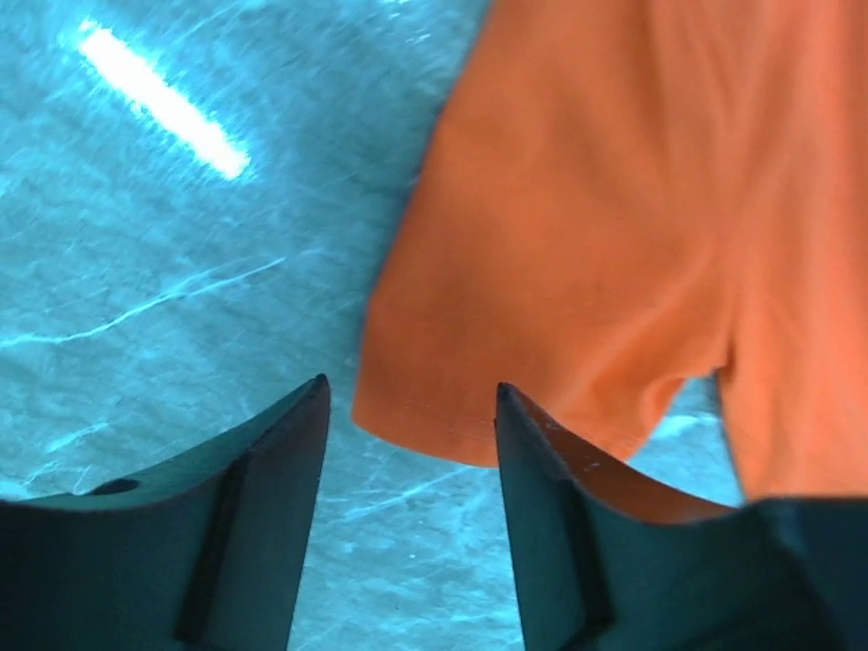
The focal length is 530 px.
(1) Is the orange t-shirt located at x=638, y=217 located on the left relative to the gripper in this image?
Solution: No
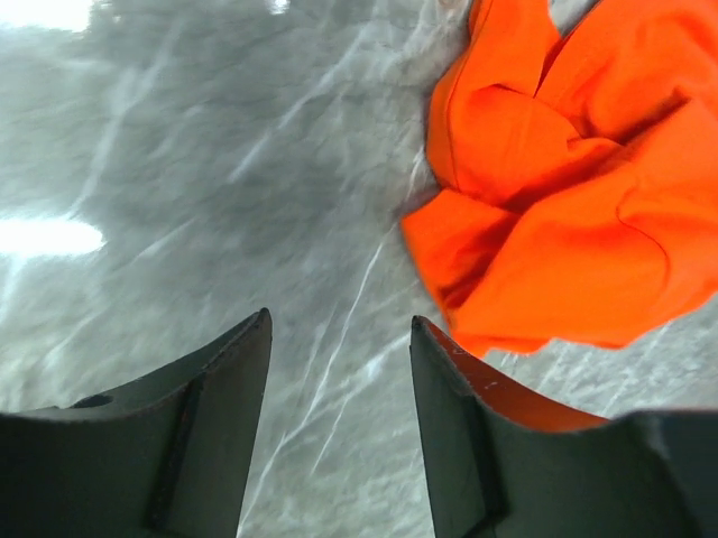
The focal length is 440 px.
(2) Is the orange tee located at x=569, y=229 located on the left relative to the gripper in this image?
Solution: No
